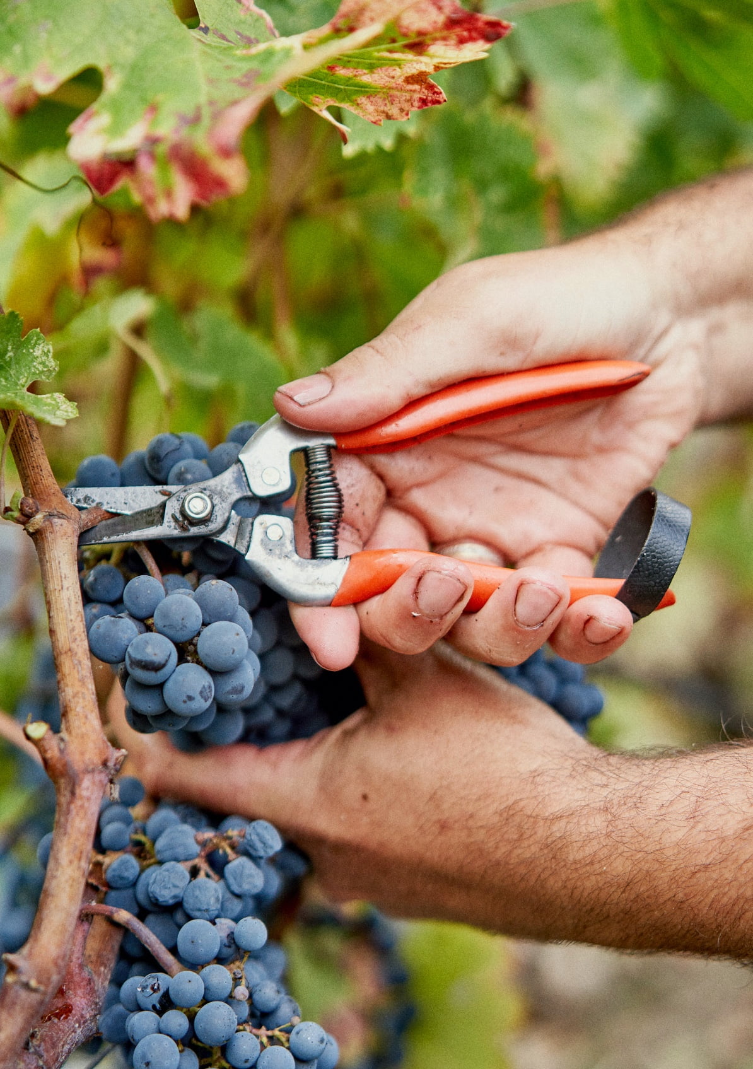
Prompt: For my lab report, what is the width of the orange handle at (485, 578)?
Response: 0.7 in

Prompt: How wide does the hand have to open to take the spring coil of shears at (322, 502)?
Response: 0.4 in

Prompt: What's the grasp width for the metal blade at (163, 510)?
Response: 0.6 in

